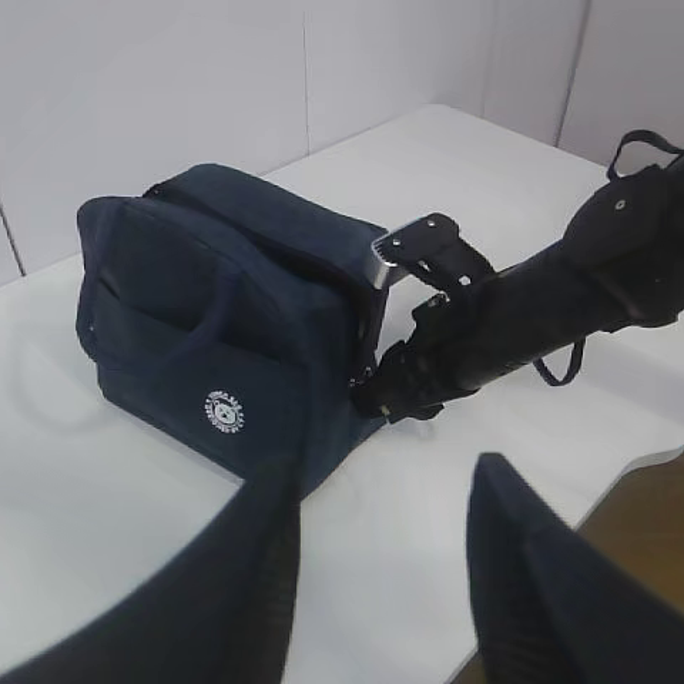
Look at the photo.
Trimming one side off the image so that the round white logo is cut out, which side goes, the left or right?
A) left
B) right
A
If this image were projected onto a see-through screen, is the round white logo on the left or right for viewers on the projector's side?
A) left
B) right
A
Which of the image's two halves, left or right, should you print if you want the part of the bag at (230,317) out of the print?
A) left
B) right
B
